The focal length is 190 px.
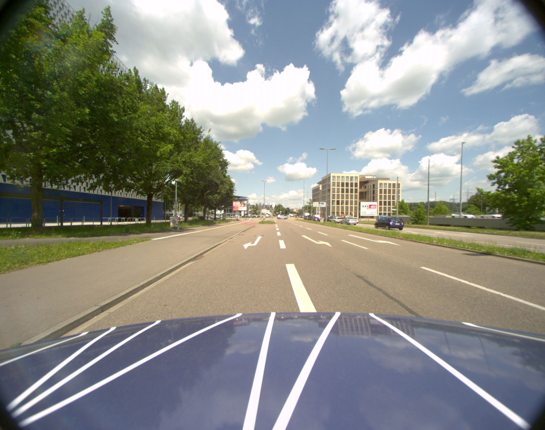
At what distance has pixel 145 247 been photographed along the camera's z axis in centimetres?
886

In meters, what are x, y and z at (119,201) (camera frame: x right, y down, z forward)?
(-27.54, -2.90, 34.28)

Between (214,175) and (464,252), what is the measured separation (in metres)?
33.5

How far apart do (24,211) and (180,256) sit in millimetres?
26459

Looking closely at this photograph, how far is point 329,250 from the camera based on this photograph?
8609mm

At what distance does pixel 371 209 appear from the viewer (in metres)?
58.8

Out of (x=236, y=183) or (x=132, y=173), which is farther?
(x=236, y=183)

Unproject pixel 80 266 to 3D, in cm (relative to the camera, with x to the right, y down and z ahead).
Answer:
(-569, 147, 563)

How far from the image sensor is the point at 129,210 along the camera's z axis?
49.0 m

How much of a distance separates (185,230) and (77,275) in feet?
45.3

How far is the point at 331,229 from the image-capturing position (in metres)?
21.1

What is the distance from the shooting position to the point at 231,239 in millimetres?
13338

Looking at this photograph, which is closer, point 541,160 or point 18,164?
point 18,164

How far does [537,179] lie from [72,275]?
120ft

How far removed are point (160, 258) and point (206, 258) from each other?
1610mm

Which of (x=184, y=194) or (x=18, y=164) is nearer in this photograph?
(x=18, y=164)

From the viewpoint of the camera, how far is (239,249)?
31.2 ft

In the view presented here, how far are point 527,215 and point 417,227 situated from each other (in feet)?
32.1

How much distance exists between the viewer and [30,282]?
14.3 ft

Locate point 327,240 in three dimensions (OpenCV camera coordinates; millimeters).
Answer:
(3409, 1496, 12176)

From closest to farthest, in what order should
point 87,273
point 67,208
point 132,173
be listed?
point 87,273, point 132,173, point 67,208

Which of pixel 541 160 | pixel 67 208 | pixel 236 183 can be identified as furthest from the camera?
pixel 236 183

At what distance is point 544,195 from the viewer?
18.5 metres
